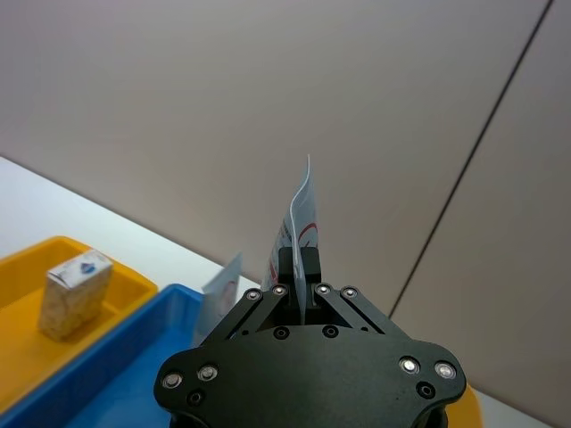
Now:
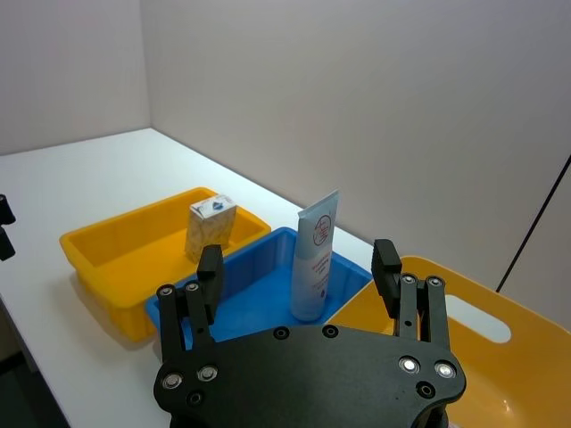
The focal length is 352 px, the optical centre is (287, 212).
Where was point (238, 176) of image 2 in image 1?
[107, 212]
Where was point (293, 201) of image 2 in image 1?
[181, 242]
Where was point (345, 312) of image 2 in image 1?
hidden
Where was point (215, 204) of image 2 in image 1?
[84, 266]
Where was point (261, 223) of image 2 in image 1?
[145, 281]
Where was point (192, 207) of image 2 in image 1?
[50, 273]
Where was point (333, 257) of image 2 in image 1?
hidden
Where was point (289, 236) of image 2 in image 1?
[180, 294]
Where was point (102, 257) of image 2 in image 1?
out of view
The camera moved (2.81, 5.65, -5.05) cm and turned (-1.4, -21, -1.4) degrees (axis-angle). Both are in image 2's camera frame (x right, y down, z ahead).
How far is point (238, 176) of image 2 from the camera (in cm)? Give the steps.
Match in image 1: (107, 212)
Lens distortion: small
Corrected for the turn = (107, 212) rotated by (1.4, 21, 1.4) degrees = (250, 201)
Disparity in y = 201 - 176 = 25 px
Pixels from centre = 201 - 212 = -11 px
Depth = (focal length * move down - pixels from centre * move ahead) / disparity = (352 * 5.65 - (-11) * (-5.05)) / 25 = (1988.8 - 55.55) / 25 = 1933.25 / 25 = 77.3 cm
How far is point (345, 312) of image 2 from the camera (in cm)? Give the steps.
Match in image 1: hidden, so can't triangulate
Depth ~ 34.6 cm
